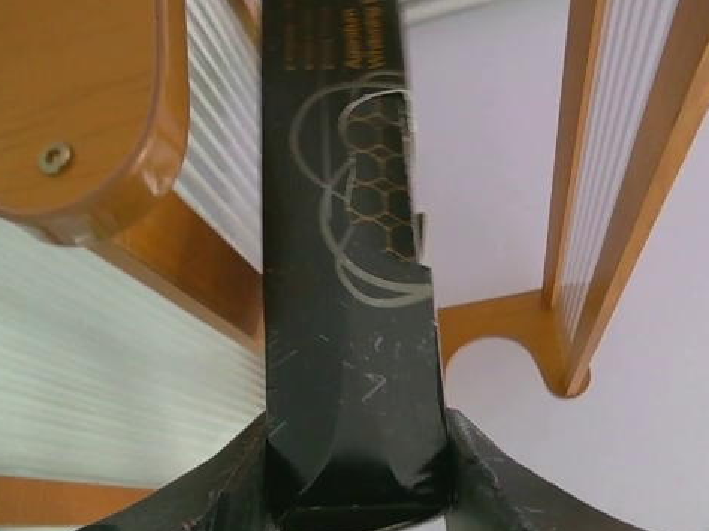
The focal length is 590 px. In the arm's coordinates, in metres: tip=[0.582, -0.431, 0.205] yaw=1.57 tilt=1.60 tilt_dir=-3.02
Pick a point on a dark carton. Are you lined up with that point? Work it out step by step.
Dark carton: pixel (340, 211)
Spot straight below the gripper: left of the image
Error right in the image: about -0.050 m (as if seen from straight overhead; perspective puts the point's pixel right of the landing spot)
Error up in the image: about 0.014 m
Image right, in the arm's axes = (cos(yaw), sin(yaw)) = (cos(1.57), sin(1.57)) = (0.001, 1.000)
Image up, in the arm's axes = (-sin(yaw), cos(yaw)) = (-1.000, 0.001)
Move = error right * image right + error up * image up = -0.050 * (0.001, 1.000) + 0.014 * (-1.000, 0.001) = (-0.014, -0.050) m
New position = tip + move = (0.582, -0.431) + (-0.014, -0.050) = (0.568, -0.481) m
Length of the move = sqrt((-0.014)^2 + (-0.050)^2) = 0.052 m
Lined up (within 0.02 m)? 0.052 >= 0.02, so no
